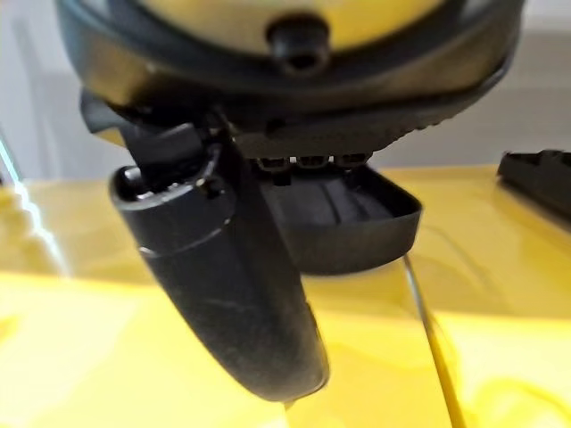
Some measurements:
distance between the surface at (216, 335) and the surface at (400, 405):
9.4 centimeters
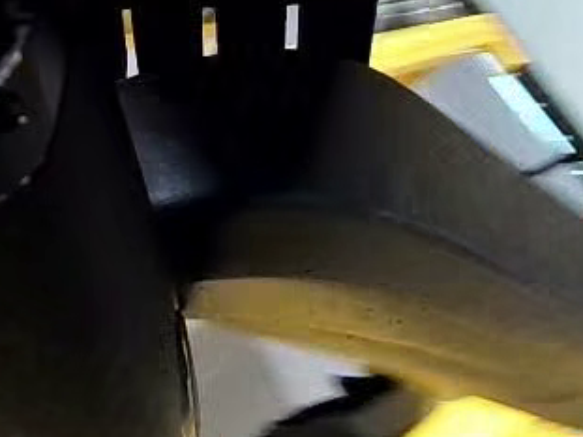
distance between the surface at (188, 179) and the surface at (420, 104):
5.1 centimeters
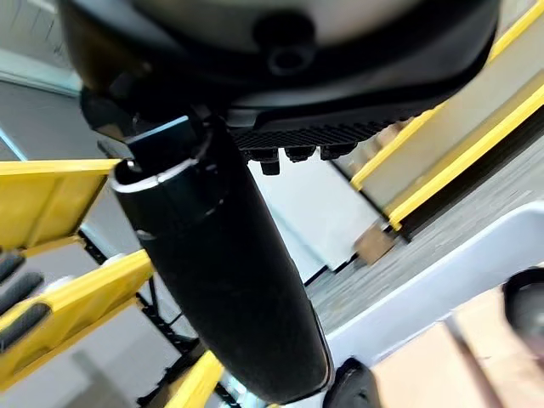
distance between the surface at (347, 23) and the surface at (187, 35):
2.8 centimeters
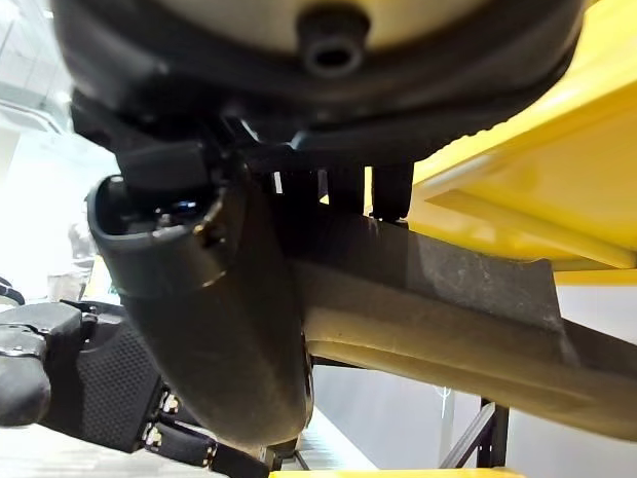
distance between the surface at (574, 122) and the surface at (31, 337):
28.5 centimeters
